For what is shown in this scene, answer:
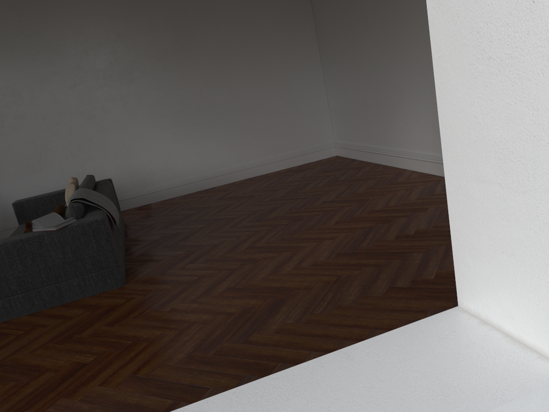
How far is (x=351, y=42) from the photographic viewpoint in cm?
683

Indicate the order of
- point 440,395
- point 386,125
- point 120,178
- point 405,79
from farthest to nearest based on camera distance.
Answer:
point 120,178
point 386,125
point 405,79
point 440,395

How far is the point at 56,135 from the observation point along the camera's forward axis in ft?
22.9

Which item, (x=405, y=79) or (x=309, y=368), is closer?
(x=309, y=368)

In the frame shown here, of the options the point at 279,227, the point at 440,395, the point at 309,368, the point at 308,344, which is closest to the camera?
the point at 440,395

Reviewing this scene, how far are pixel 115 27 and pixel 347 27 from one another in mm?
3369

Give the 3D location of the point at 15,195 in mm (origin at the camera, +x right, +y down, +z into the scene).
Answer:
(-3810, -314, 6987)

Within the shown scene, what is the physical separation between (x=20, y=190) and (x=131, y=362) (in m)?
5.17

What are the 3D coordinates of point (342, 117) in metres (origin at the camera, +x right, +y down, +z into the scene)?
(1.11, -1.61, 7.78)

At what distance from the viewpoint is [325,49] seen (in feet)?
25.3

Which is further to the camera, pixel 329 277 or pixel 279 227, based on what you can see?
pixel 279 227

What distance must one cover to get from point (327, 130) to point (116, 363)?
242 inches

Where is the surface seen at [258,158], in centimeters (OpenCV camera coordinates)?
(-27, -97, 798)

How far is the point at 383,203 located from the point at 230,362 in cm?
290

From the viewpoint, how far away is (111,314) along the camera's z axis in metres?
3.64

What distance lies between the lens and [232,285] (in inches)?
147

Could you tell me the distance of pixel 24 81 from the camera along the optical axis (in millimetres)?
6730

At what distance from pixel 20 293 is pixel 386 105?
4.85 metres

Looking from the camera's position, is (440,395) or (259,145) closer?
(440,395)

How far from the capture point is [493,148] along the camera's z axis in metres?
0.83

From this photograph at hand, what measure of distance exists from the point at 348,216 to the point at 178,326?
226cm

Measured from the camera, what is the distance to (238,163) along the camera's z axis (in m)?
7.89

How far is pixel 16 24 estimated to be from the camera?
6.56 metres
